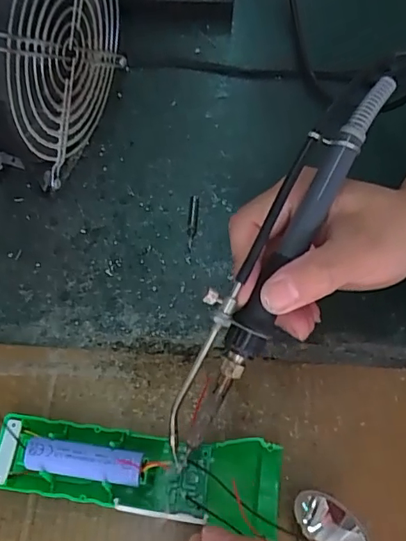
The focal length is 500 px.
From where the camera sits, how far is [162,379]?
30.6cm

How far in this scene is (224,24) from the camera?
1.412 ft

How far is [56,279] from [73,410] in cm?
9.2

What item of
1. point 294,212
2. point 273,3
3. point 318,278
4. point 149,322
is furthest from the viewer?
point 273,3

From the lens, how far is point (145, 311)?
0.33 metres

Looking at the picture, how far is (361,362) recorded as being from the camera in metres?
0.32

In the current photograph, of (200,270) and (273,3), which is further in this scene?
(273,3)

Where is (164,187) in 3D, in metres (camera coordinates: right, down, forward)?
(-0.029, -0.059, 0.370)

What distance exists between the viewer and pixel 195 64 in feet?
1.35

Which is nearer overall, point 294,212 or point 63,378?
point 294,212

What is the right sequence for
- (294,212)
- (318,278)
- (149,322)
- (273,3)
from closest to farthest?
(318,278)
(294,212)
(149,322)
(273,3)

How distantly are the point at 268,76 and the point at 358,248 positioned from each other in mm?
216

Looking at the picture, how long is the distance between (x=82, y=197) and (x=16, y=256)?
0.06 m

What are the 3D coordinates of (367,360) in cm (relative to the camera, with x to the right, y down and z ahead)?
(10.2, 5.7, 31.7)

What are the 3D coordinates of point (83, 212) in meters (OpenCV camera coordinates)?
(-0.086, -0.041, 0.356)

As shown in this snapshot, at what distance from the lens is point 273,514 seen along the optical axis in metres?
0.26

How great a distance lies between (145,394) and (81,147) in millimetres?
188

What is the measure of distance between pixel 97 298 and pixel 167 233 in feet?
0.22

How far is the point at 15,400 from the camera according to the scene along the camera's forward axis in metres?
0.29

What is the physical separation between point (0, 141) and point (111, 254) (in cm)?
10.0

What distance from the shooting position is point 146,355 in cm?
31.4

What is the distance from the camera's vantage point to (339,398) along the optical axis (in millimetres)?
303

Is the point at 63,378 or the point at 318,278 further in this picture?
the point at 63,378
